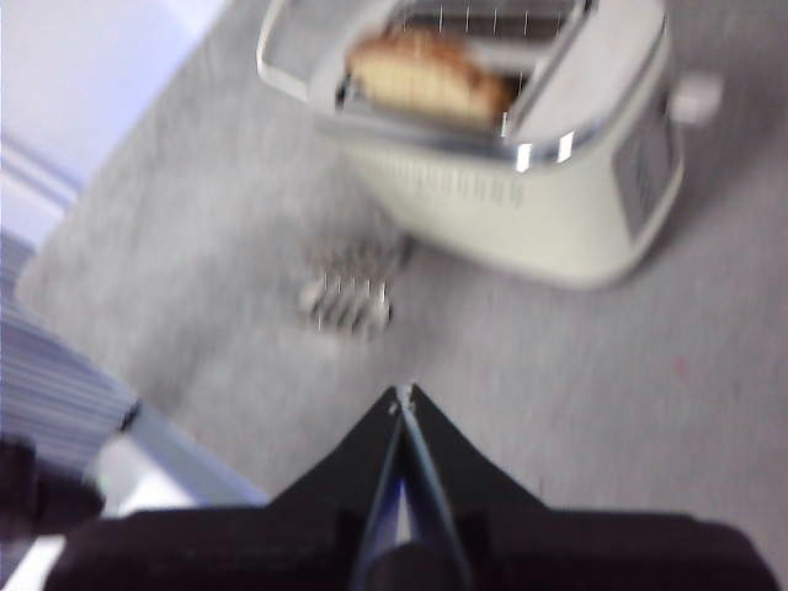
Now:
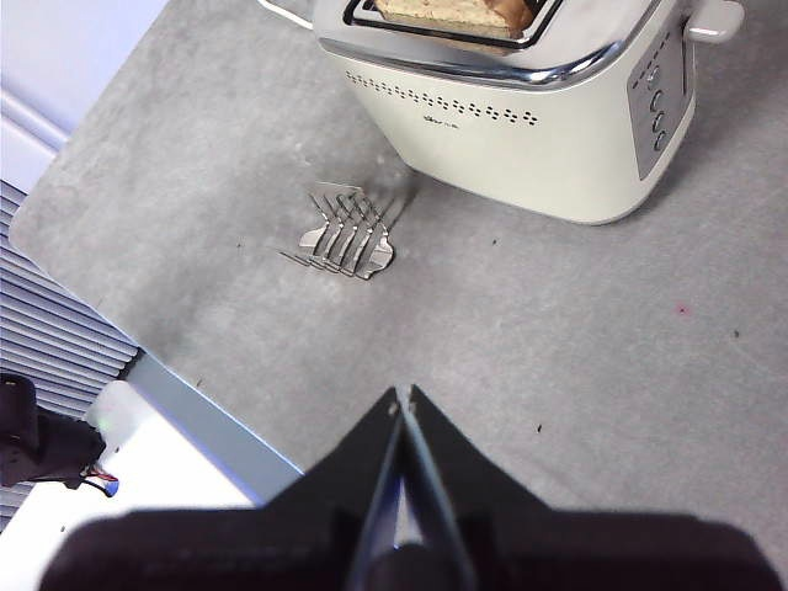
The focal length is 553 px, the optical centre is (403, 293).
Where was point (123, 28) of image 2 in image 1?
[132, 94]
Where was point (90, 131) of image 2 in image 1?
[97, 193]
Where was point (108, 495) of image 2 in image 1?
hidden
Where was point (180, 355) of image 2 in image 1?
[180, 411]
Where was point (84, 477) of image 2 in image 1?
hidden
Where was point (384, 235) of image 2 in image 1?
[383, 292]
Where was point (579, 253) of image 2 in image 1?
[575, 309]
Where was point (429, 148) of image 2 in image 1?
[425, 209]
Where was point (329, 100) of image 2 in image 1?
[329, 162]
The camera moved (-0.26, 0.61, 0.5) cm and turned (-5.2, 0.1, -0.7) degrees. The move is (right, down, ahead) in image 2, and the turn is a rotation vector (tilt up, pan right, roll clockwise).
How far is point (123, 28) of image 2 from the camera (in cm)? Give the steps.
Match in image 1: (132, 94)
Lens distortion: small
Corrected for the turn = (132, 94) rotated by (5.2, -0.1, 0.7) degrees = (123, 32)
Shift in y = 32 - 28 = 4 px, too small to triangulate
Estimated depth ≈ 130.2 cm
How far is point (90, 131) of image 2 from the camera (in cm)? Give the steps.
Match in image 1: (97, 193)
Lens distortion: small
Corrected for the turn = (97, 193) rotated by (5.2, -0.1, 0.7) degrees = (91, 136)
Shift in y = 136 - 131 = 5 px, too small to triangulate
Estimated depth ≈ 84.8 cm
